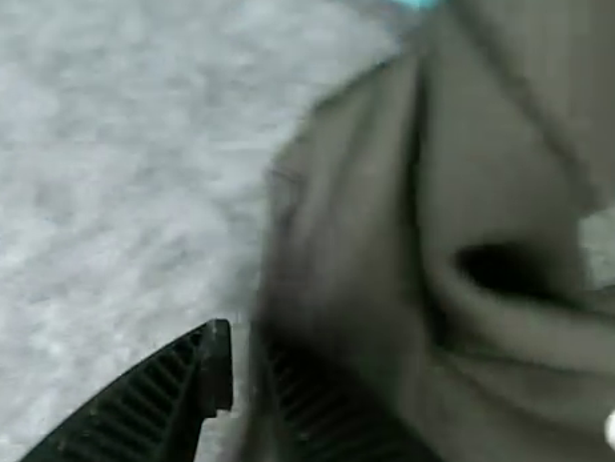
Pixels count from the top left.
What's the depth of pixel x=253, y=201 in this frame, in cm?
Depth: 12.0 centimeters.
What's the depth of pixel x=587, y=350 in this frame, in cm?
Depth: 12.5 centimeters.
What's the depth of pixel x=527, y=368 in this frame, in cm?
Depth: 12.9 centimeters.
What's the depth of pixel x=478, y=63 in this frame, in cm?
Depth: 11.0 centimeters.
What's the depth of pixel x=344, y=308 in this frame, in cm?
Depth: 12.3 centimeters.
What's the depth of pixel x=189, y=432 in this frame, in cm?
Depth: 10.6 centimeters.
